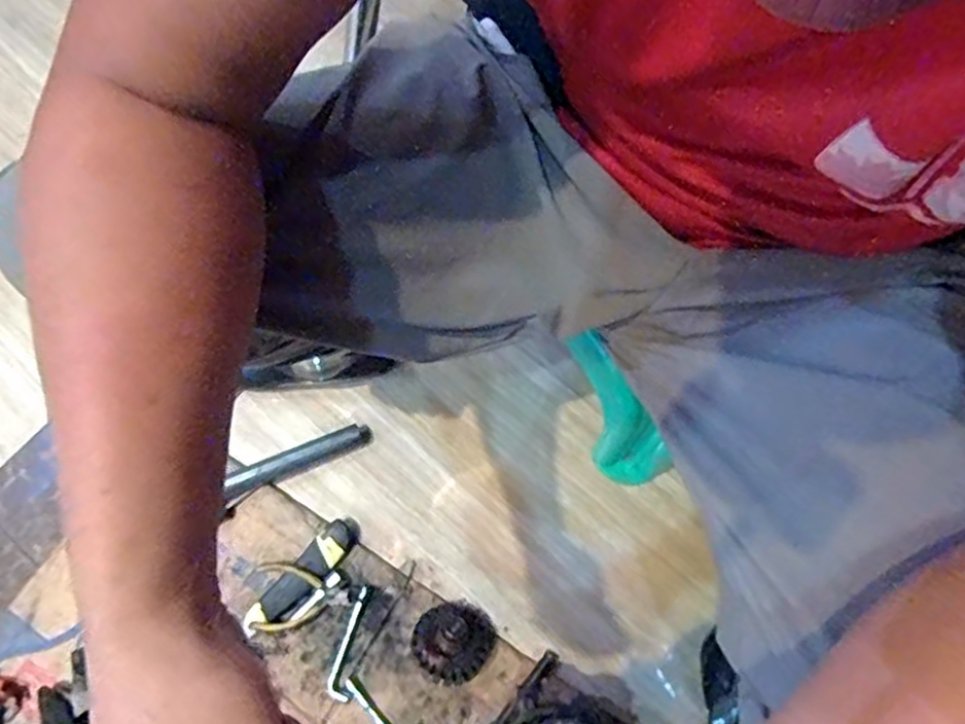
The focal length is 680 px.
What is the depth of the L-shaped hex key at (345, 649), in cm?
72.7
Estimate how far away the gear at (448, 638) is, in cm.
72.2
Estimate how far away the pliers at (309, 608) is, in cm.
74.1
